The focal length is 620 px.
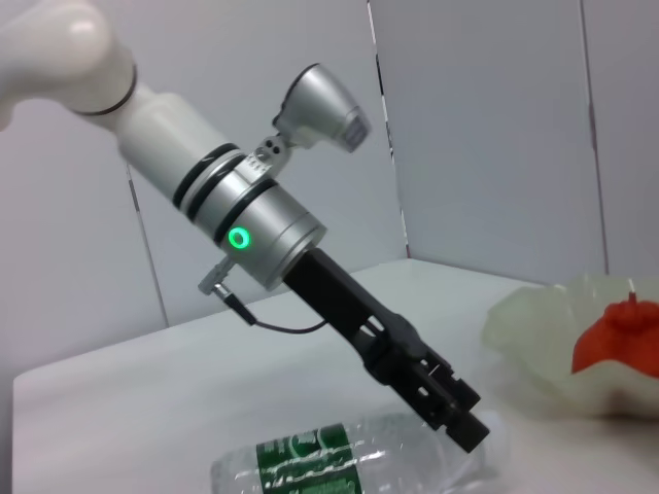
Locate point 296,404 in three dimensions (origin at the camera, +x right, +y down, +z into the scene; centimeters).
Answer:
(-3.6, 13.9, 55.6)

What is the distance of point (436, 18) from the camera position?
2.719ft

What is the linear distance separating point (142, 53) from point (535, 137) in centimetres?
51.3

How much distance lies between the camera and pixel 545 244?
75.2 centimetres

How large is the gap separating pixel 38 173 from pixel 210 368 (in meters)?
0.349

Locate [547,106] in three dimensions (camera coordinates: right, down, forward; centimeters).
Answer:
(23.3, -15.7, 69.5)

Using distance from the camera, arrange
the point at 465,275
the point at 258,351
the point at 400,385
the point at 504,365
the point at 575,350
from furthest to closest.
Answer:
the point at 465,275, the point at 258,351, the point at 504,365, the point at 575,350, the point at 400,385

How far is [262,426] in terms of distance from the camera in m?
0.526

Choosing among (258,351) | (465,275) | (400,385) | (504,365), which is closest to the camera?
(400,385)

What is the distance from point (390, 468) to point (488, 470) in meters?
0.062

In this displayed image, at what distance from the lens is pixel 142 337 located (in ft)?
2.784

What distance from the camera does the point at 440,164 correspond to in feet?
2.952

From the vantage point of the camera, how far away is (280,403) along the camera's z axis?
56.4 centimetres

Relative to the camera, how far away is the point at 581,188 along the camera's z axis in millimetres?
682

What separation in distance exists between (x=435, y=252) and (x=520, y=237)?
0.200 m

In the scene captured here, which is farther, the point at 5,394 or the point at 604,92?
the point at 5,394

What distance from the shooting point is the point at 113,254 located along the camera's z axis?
2.776 feet

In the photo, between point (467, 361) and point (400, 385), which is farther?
point (467, 361)

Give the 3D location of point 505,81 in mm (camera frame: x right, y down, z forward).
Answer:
(200, -198, 745)

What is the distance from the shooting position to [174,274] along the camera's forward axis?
882mm

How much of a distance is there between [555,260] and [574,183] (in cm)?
10.2

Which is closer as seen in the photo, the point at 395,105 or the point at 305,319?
the point at 305,319

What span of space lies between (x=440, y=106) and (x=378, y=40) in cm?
17.6
